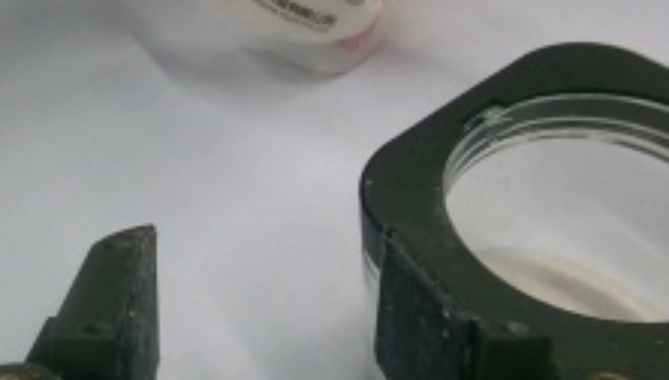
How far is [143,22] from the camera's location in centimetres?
32.9

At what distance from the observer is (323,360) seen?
20.1 cm

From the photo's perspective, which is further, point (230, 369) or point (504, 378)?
point (230, 369)

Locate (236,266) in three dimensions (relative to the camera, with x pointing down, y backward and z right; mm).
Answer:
(27, -227, -35)

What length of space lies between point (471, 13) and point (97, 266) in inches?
10.00

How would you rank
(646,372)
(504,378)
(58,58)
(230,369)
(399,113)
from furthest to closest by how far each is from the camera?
(58,58), (399,113), (230,369), (646,372), (504,378)

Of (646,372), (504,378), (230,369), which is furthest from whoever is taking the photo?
(230,369)

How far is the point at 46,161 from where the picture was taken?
0.270m

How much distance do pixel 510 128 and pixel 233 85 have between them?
0.164 metres

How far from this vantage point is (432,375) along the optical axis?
0.276ft

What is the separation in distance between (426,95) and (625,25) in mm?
86

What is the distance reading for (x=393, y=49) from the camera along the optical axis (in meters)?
0.297

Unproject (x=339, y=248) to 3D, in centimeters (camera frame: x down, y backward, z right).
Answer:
(2.0, -22.9, 0.1)

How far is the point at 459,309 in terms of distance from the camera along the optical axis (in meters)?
0.080

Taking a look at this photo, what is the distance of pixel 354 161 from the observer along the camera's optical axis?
0.256m

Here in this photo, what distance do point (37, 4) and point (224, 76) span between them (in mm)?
137

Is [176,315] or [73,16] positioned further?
[73,16]

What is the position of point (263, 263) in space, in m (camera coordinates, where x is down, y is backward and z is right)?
(0.026, -0.227, -0.025)

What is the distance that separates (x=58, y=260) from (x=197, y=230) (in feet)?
0.179

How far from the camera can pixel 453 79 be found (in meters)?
0.281

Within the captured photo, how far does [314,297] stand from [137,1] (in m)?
0.208

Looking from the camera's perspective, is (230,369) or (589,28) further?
(589,28)

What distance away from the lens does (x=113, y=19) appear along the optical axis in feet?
1.096
